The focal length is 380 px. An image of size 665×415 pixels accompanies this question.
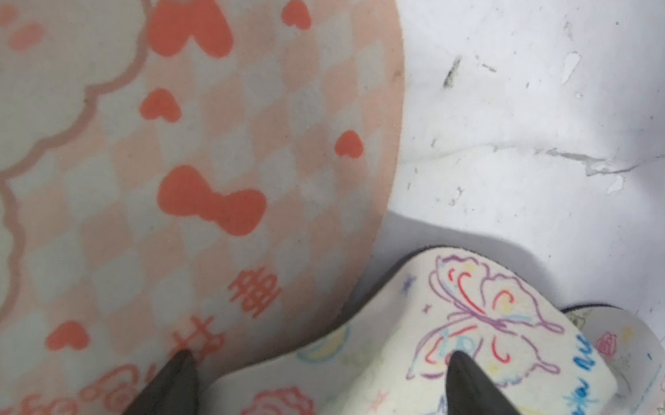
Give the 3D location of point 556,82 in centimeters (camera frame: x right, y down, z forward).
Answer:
(7.7, -4.1, 12.6)

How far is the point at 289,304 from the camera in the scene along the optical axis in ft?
0.345

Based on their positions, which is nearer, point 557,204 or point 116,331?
point 116,331

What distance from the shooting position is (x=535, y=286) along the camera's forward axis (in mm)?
147

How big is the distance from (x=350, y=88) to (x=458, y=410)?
0.077 metres

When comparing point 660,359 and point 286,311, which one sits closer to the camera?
point 286,311

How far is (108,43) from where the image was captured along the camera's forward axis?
0.240 feet

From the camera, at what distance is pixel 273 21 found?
0.085 meters

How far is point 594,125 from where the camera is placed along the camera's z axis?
0.139 meters

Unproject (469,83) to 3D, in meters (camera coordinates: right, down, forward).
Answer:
(0.042, -0.036, 0.112)

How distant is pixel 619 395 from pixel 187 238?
209 millimetres

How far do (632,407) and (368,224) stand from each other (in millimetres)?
182

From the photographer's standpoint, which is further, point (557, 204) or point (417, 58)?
point (557, 204)

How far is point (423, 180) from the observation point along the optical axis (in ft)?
0.377

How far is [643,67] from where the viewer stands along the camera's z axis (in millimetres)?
142

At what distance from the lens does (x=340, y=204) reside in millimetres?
104

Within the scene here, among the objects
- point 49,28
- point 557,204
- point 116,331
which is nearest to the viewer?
point 49,28

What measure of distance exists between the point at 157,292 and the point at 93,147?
3.4 cm

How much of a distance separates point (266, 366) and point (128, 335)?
1.35 inches

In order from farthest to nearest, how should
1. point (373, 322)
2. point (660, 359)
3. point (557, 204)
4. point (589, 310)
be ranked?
1. point (660, 359)
2. point (589, 310)
3. point (557, 204)
4. point (373, 322)

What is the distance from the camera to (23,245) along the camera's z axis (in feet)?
0.254

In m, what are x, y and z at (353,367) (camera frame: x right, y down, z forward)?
(0.006, 0.041, 0.112)
